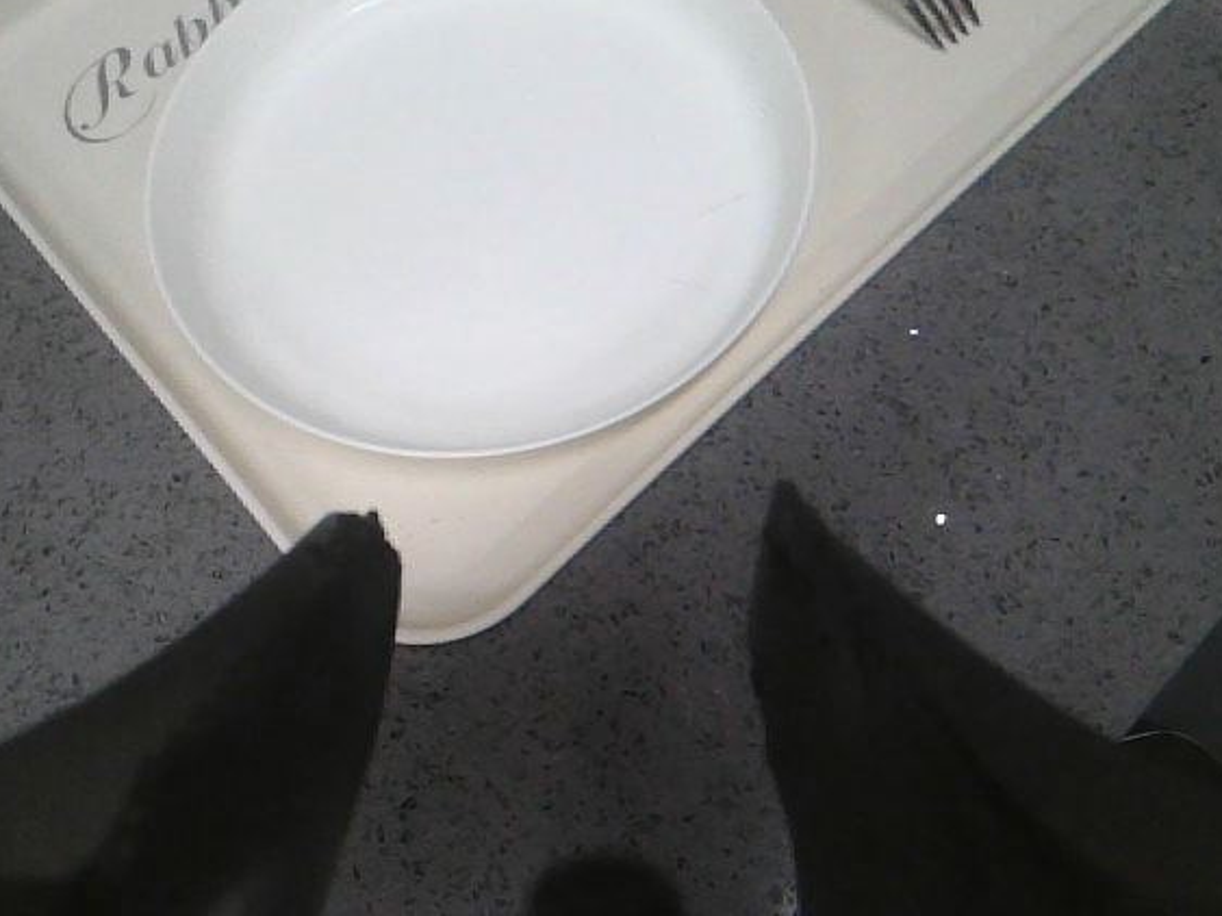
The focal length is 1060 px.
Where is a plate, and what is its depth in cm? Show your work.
Position in the image: (482, 168)
Edge pixels: (150, 177), (812, 177)
Span in pixels = 812 - 150 = 662 px
Real span ≈ 18.2 cm
Depth = focal length · real span / span in pixels = 1060 · 18.2 / 662 = 29.1 cm
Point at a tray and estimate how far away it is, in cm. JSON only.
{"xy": [48, 81], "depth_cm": 34.3}
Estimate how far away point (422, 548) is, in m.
0.264
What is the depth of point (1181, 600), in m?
0.246
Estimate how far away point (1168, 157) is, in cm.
29.7
